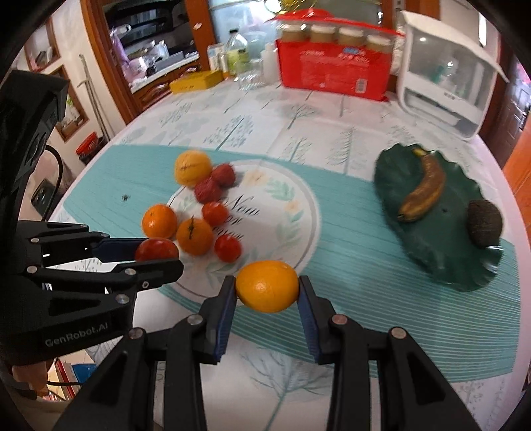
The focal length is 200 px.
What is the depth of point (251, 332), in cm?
16.5
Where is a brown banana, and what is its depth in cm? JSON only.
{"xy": [424, 196], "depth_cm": 18.0}
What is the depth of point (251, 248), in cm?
21.1
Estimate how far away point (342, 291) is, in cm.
17.6
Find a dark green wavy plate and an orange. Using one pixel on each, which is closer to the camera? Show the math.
Dark green wavy plate: at (435, 241), depth ≈ 17.5 cm
Orange: at (266, 284), depth ≈ 10.4 cm
Compare the depths: 10.4 < 17.5
Answer: orange
